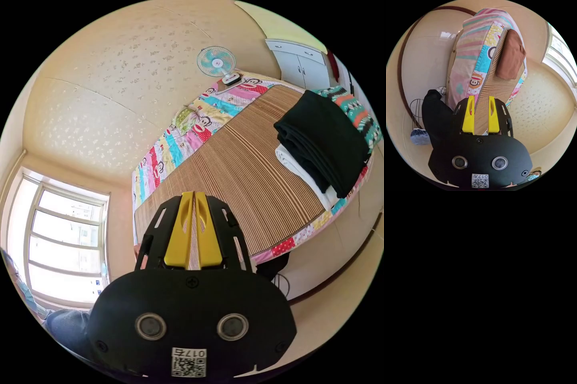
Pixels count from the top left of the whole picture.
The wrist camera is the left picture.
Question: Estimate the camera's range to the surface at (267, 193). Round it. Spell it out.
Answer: forty-nine centimetres

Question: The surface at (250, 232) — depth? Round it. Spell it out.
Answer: fifty centimetres

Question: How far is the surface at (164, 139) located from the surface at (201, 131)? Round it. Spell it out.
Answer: sixty-six centimetres

